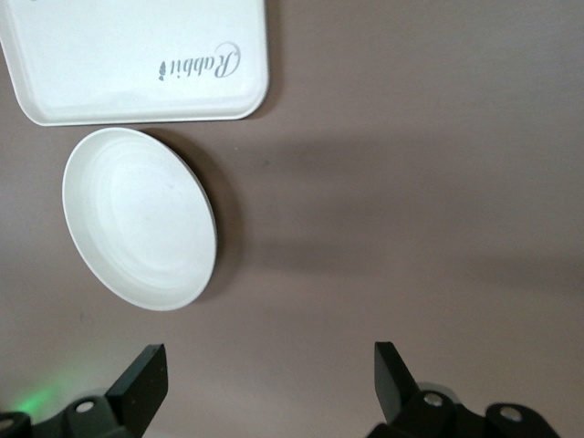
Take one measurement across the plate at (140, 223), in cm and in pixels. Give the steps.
Actual size ~ 19.3 cm
Edges: (96, 132), (183, 305)
Size in the image = sqrt((183 - 96)**2 + (305 - 132)**2) = 194 px
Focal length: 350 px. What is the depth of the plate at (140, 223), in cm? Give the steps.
Distance from the camera = focal length * actual size / size in the image = 350 * 19.3 / 194 = 34.8 cm
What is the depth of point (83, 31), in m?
0.336
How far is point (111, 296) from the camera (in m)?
0.445
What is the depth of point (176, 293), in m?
0.385
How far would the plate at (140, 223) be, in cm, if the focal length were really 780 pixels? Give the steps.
Distance from the camera = focal length * actual size / size in the image = 780 * 19.3 / 194 = 77.6 cm
